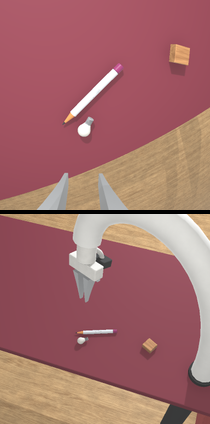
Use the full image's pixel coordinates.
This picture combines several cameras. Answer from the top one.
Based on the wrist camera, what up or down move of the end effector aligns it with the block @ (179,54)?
up 141 mm
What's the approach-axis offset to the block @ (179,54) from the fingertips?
about 156 mm
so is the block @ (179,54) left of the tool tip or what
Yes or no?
no
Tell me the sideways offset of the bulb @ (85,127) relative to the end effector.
right 3 mm
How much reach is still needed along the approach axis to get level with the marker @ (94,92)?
about 166 mm
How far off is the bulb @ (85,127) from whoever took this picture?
about 280 mm
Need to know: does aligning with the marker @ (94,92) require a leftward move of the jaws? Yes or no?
no
